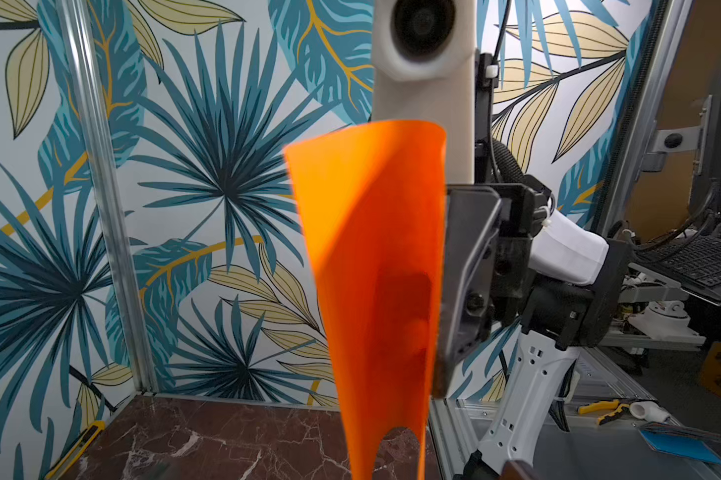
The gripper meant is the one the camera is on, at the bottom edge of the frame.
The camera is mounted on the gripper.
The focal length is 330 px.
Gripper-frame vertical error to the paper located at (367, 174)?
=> up: 7.4 centimetres
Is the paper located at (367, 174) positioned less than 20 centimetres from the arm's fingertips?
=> yep
